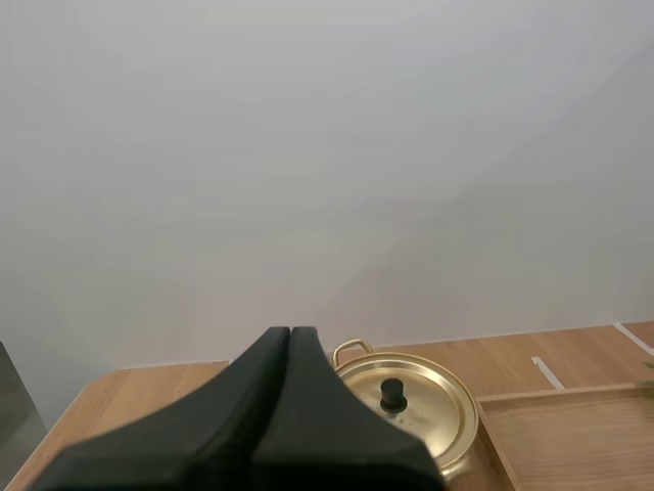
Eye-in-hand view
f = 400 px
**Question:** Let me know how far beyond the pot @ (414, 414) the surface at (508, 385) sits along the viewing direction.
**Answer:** 131 millimetres.

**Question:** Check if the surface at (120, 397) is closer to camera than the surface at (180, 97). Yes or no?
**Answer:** No.

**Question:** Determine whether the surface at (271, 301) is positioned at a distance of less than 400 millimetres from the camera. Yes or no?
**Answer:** No.

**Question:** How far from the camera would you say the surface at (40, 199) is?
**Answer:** 511 millimetres.

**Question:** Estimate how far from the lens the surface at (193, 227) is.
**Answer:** 537 millimetres.

